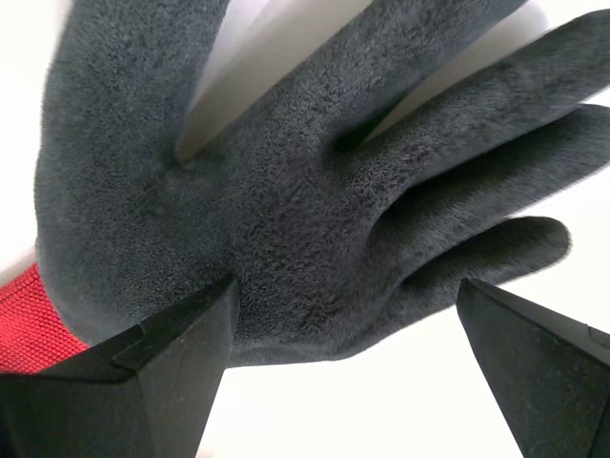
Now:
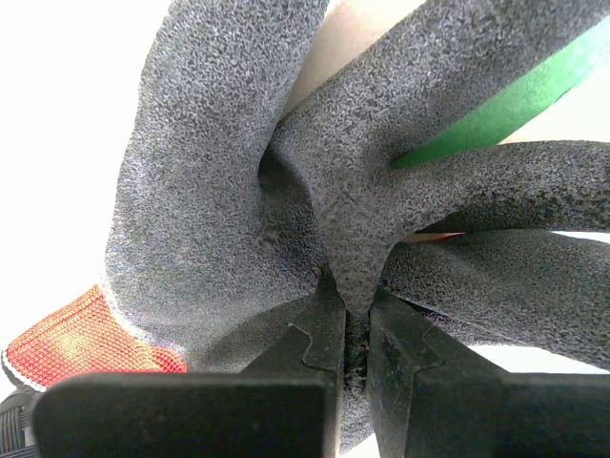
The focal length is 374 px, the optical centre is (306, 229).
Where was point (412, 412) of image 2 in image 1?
on the gripper
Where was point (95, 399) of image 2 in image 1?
on the gripper
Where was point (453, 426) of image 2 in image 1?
on the gripper
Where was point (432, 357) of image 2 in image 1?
on the gripper
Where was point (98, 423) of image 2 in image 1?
on the gripper
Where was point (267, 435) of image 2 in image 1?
on the gripper
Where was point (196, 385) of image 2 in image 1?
on the gripper
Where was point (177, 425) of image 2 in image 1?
on the gripper
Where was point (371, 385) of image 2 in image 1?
on the gripper
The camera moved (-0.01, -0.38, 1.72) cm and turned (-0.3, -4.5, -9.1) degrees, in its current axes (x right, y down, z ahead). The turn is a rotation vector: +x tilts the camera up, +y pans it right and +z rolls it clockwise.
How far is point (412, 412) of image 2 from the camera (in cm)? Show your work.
In image 1: it moves with the camera, so can't triangulate
Depth: about 5.8 cm
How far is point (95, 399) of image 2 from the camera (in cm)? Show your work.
In image 1: it moves with the camera, so can't triangulate
Depth: about 3.4 cm
